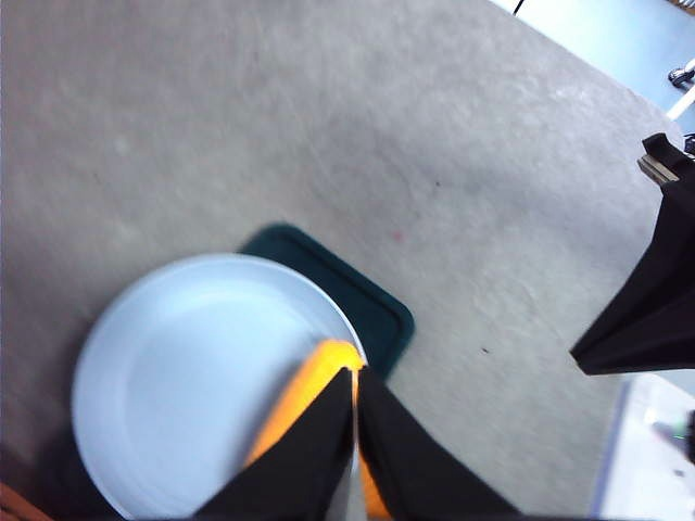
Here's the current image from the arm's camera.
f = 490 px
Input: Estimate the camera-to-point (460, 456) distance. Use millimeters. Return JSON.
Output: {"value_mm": 397}
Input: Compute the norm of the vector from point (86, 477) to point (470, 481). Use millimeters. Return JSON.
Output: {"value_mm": 331}
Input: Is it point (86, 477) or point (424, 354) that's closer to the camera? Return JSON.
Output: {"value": "point (86, 477)"}
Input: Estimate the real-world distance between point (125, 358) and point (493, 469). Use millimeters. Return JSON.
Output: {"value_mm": 296}
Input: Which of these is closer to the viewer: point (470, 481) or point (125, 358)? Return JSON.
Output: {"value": "point (470, 481)"}
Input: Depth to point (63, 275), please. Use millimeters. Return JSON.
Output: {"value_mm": 388}
